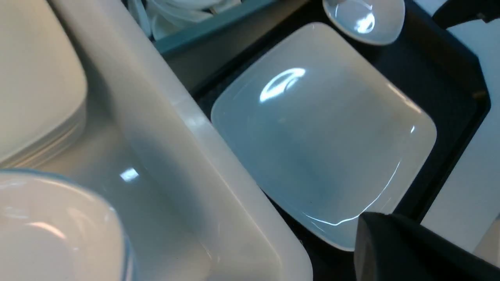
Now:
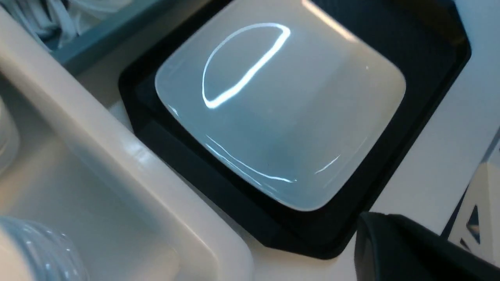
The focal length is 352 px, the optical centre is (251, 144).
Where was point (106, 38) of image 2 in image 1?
[186, 45]
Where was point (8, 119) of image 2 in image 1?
[86, 101]
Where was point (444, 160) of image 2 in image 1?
[463, 211]
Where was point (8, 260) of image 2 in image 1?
[93, 227]
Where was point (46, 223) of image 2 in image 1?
hidden
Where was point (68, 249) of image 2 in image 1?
hidden
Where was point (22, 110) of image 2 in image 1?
[87, 96]
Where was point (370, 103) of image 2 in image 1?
[401, 146]
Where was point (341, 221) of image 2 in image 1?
hidden
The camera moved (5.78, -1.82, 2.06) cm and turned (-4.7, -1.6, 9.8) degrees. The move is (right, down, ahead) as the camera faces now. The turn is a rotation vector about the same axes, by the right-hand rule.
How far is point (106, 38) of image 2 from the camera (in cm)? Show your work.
Match in image 1: (186, 45)
Lens distortion: small
Without the rotation = (186, 45) rotated by (4.7, 1.6, -9.8) degrees = (176, 26)
Parallax in x = 176 − 106 = 70 px
Pixels from centre = 176 − 251 = -75 px
Depth = (focal length × move right − pixels from centre × move ahead) ÷ parallax = (352 × 5.78 − (-75) × 2.06) ÷ 70 = (2034.56 − (-154.5)) ÷ 70 = 2189.06 ÷ 70 = 31.3 cm
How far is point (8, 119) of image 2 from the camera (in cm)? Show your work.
Match in image 1: (86, 101)
Lens distortion: small
Without the rotation = (86, 101) rotated by (4.7, 1.6, -9.8) degrees = (89, 100)
Parallax in x = 89 − 8 = 81 px
Pixels from centre = 89 − 251 = -162 px
Depth = (focal length × move right − pixels from centre × move ahead) ÷ parallax = (352 × 5.78 − (-162) × 2.06) ÷ 81 = (2034.56 − (-333.72)) ÷ 81 = 2368.28 ÷ 81 = 29.2 cm
